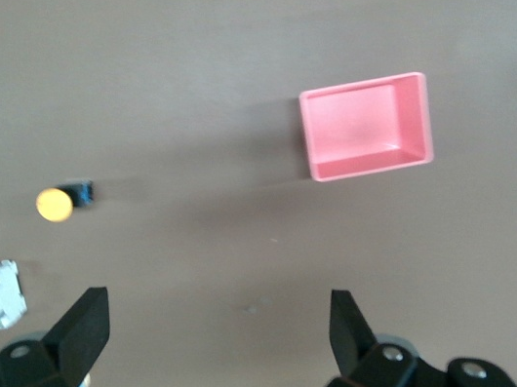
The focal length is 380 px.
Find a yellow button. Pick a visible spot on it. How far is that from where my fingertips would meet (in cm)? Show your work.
Where the fingertips would meet: at (223, 299), depth ≈ 16.4 cm
Yellow button: at (54, 204), depth ≈ 43.9 cm
Ahead = object depth − fingertip depth = 43.9 − 16.4 = 27.5 cm
Right of the fingertips ≈ -21.6 cm
Down from the fingertips ≈ -1.1 cm
Total distance = √(ahead² + right² + down²) = √(27.5² + (-21.6)² + (-1.1)²) = 35.0 cm
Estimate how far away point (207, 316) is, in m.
0.549
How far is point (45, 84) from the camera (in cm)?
49.6
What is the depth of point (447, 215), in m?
0.537
